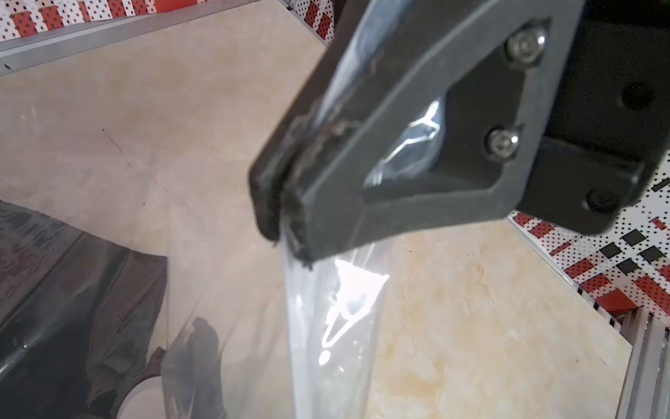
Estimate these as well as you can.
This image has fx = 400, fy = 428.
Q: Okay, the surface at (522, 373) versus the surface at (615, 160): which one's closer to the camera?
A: The surface at (615, 160) is the nearer one.
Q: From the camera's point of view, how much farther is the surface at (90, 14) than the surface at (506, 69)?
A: 0.405 meters more distance.
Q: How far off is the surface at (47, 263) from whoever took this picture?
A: It's about 0.306 meters away.
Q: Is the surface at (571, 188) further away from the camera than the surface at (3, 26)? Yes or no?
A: no
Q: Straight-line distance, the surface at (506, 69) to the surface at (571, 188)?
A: About 0.037 meters, straight-line.
